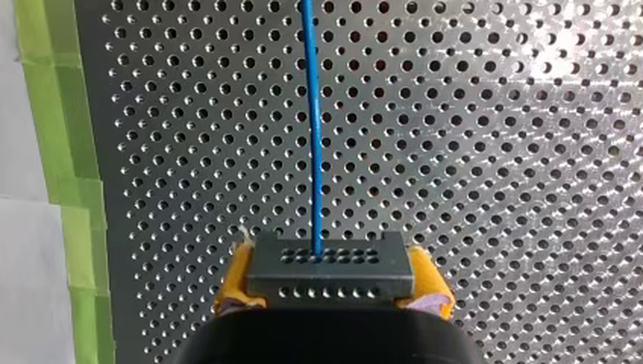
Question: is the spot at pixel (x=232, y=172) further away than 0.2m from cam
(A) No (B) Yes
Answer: (B) Yes

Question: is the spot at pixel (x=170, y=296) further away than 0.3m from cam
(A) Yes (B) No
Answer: (A) Yes

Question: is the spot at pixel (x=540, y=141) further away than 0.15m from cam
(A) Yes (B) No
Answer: (A) Yes

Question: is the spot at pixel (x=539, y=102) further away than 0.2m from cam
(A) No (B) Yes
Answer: (B) Yes

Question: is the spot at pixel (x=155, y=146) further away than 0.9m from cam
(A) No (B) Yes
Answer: (A) No

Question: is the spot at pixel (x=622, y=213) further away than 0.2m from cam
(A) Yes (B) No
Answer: (A) Yes

